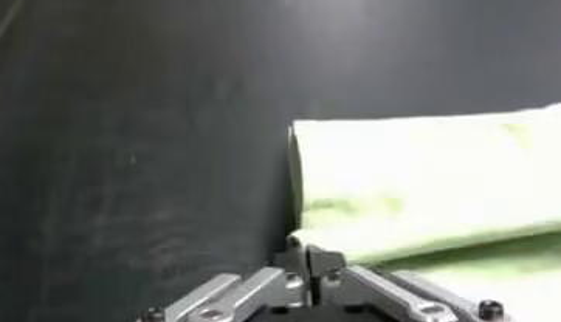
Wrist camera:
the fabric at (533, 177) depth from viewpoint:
27.7 centimetres
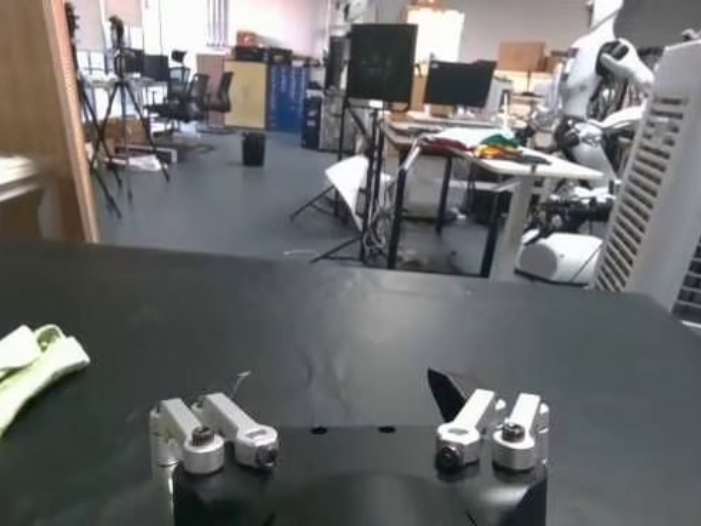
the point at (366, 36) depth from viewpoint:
209.8 centimetres
